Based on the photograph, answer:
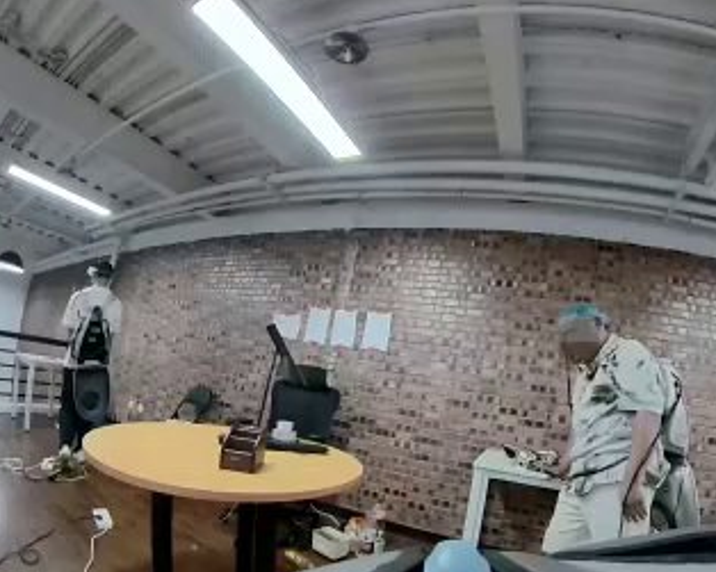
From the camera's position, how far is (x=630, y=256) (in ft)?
6.61

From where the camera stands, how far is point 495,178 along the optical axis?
2.43 m

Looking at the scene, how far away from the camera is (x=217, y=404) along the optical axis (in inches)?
125.98

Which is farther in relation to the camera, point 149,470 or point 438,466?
point 438,466

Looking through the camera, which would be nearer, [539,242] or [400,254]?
[539,242]

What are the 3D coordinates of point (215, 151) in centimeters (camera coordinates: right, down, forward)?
(-139.7, -133.4, 346.4)

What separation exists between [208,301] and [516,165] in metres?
3.13

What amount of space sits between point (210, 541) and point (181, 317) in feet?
8.60

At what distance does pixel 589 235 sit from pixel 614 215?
0.28 meters

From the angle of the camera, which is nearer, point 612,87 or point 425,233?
point 612,87

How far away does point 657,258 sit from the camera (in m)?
1.92

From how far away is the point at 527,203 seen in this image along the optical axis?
2.50 m

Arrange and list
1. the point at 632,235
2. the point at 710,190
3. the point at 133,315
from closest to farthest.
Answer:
the point at 710,190 < the point at 632,235 < the point at 133,315

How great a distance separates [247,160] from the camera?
3.54m

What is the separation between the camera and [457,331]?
7.815 feet

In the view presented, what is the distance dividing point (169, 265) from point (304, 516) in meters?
3.47

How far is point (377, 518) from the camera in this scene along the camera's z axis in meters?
1.79

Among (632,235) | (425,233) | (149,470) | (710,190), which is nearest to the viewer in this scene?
(149,470)

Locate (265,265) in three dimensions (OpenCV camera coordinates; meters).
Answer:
(-0.882, -0.209, 3.458)

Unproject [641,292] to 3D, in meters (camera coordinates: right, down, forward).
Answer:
(1.910, -0.067, 1.889)

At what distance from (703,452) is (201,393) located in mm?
4199

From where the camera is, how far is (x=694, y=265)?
1779mm

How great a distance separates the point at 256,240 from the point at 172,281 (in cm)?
132.0
